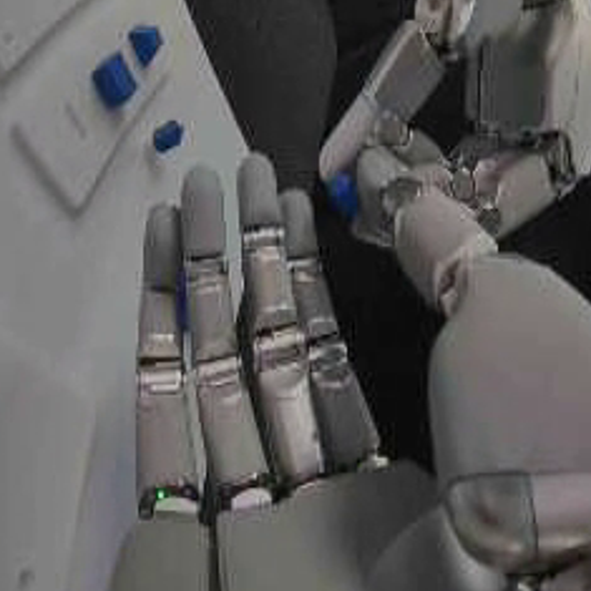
Give me the direct distance from the surface at x=280, y=96 to the surface at x=101, y=398. Roughly is fine.
Around 35 cm, point to point.
Give the depth of the surface at x=350, y=44 relative to the camera. Roughly is fine.
116 cm or so.
which is deeper the surface at x=101, y=398 or the surface at x=280, y=96
The more distant is the surface at x=280, y=96.
Let me know whether the surface at x=104, y=84 is farther from the camera than 8.4 cm. (yes/no)
yes
